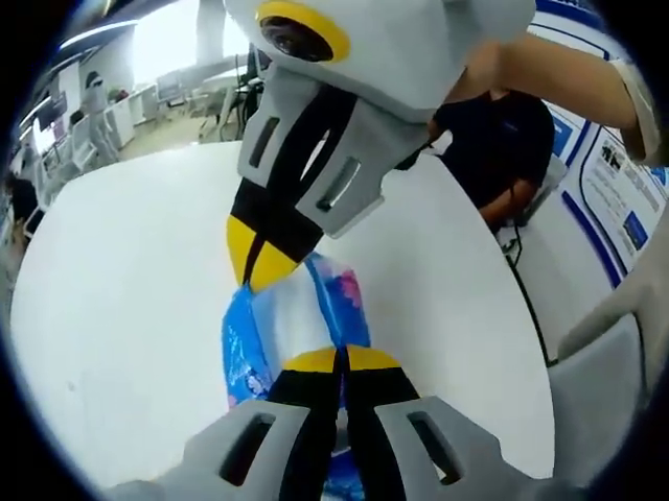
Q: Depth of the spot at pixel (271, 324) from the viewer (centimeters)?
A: 17.2 centimeters from the camera.
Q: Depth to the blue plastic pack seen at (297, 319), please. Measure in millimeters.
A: Approximately 179 millimeters.
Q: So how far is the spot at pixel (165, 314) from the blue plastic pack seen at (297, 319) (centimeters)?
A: I'd say 13.2 centimeters.
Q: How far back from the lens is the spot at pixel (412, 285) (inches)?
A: That's 8.6 inches.
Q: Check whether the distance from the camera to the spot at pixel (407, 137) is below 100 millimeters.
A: yes
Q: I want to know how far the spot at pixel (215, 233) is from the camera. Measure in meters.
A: Depth: 0.221 meters.
